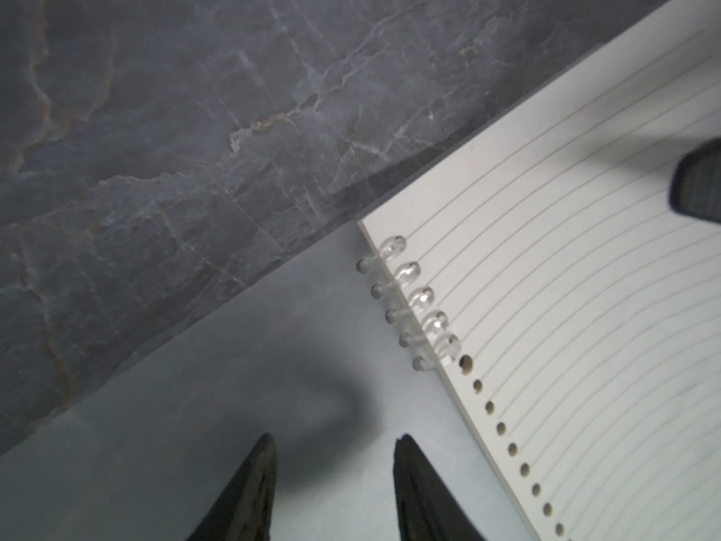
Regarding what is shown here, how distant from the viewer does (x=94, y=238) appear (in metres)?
0.08

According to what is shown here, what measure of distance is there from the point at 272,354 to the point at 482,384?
0.07 metres

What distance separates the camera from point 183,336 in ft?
0.29

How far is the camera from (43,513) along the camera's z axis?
0.246ft

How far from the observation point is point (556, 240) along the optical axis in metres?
0.12

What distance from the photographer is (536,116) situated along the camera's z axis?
0.389ft

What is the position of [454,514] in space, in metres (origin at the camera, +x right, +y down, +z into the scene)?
(0.019, 0.048, 0.065)

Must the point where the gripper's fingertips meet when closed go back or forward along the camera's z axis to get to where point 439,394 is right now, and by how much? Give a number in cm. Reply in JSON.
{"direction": "forward", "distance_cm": 1.8}

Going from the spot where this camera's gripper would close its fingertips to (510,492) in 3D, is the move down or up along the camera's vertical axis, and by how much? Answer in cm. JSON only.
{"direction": "down", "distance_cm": 2.6}

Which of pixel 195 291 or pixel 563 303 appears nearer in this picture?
pixel 195 291

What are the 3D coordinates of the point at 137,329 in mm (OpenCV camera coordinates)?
(-66, 16, 84)

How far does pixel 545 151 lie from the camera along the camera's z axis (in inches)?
4.62

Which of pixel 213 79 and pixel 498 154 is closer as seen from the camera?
pixel 213 79

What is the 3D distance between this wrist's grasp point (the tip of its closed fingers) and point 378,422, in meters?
0.02

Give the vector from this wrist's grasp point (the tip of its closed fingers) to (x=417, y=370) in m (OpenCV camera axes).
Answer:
(0.028, -0.017, 0.017)

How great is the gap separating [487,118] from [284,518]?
156 millimetres

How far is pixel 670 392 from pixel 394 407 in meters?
0.11

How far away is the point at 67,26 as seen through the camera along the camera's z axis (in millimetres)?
81

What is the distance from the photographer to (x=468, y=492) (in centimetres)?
11.5

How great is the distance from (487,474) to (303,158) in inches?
5.01

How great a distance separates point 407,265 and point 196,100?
0.275 ft

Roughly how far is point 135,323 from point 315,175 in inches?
2.79

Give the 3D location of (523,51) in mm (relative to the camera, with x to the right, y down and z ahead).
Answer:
(68, -86, 134)

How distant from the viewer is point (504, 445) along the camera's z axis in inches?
4.48
